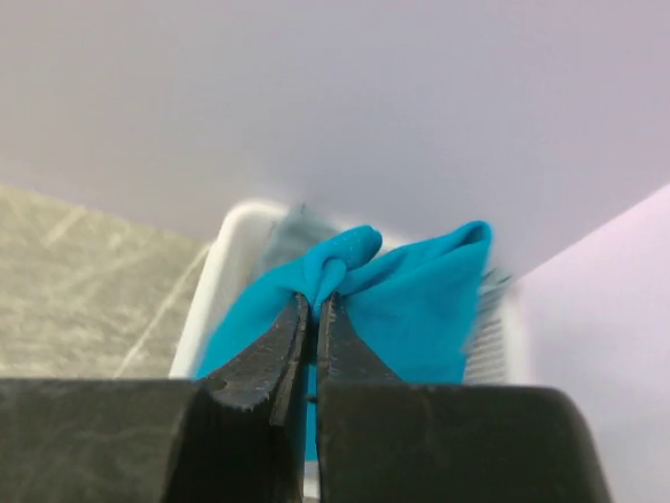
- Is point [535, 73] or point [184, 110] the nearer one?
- point [535, 73]
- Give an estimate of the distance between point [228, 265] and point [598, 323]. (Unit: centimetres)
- 35.8 centimeters
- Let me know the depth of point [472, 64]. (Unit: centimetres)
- 32.7 centimeters
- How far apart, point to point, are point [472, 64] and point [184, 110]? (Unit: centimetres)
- 24.2 centimeters
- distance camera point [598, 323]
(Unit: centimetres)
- 41.8 centimeters
